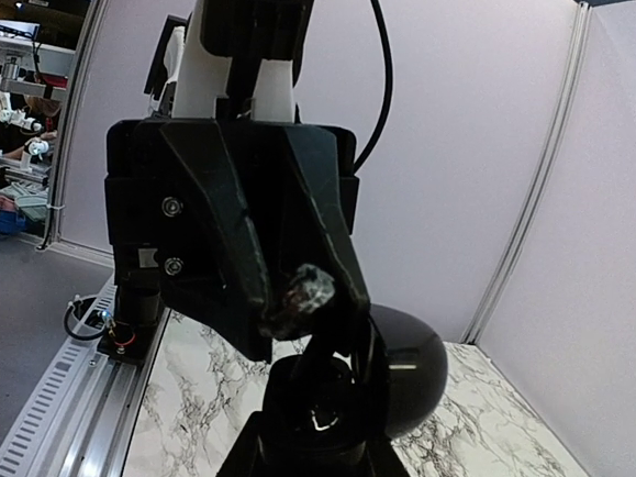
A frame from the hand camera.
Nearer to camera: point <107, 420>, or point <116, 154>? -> Point <116, 154>
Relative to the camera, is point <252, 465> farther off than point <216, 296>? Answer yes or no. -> No
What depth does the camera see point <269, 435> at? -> ~6.8 cm
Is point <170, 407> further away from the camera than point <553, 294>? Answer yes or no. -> No
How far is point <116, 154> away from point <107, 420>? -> ~35.5 cm
